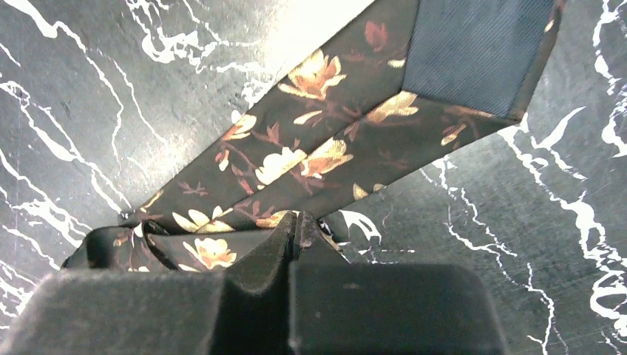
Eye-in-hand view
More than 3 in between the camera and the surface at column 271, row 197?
Yes.
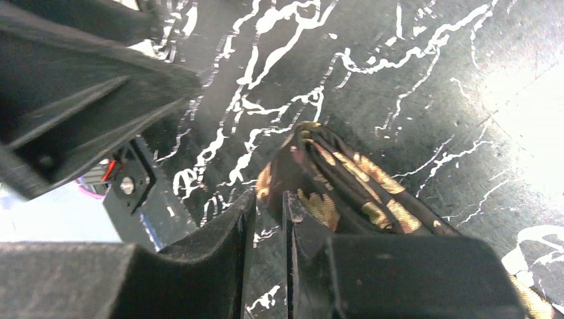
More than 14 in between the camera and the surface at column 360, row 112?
No.
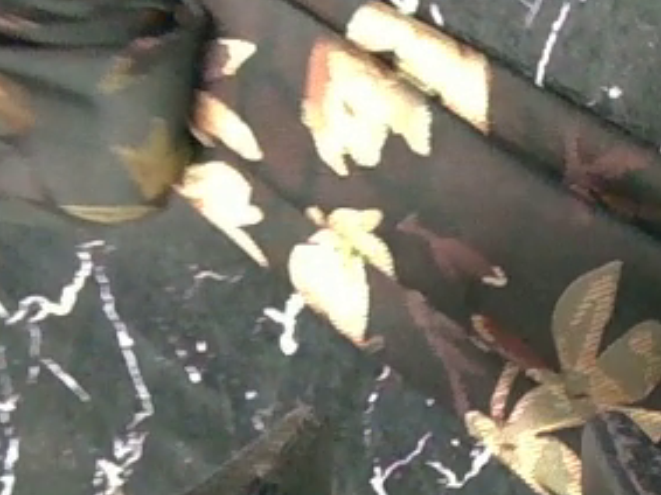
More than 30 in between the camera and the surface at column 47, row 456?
No.
